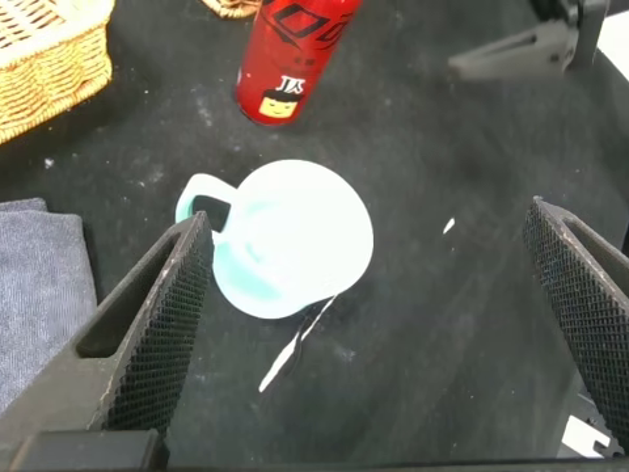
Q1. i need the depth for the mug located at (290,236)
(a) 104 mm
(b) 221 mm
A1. b

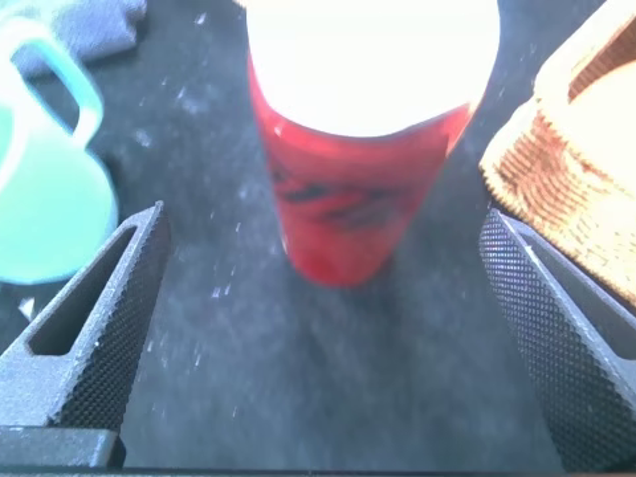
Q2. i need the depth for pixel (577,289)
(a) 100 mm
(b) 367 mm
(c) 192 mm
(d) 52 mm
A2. a

